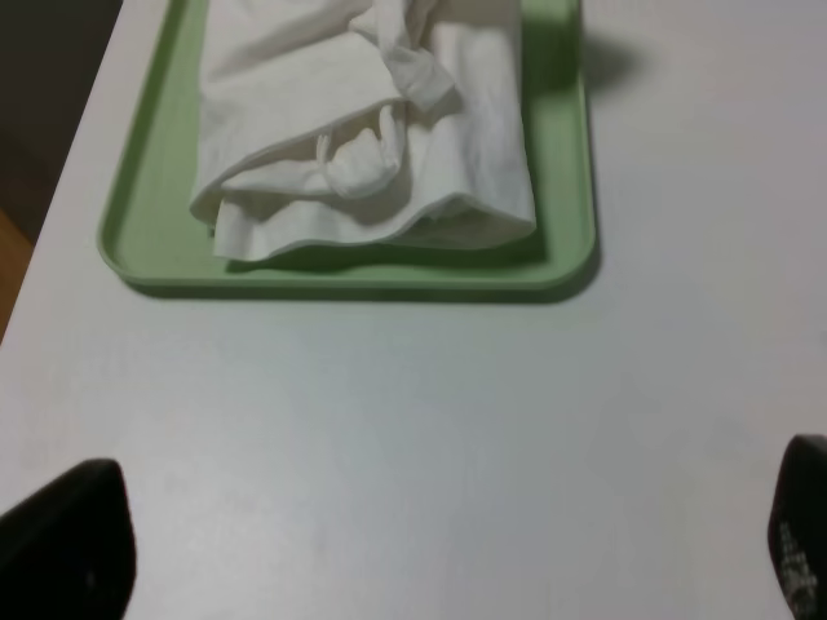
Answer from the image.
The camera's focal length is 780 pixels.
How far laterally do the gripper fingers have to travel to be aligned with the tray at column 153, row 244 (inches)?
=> 5.3 inches left
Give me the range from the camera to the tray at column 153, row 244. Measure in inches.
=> 15.5 inches
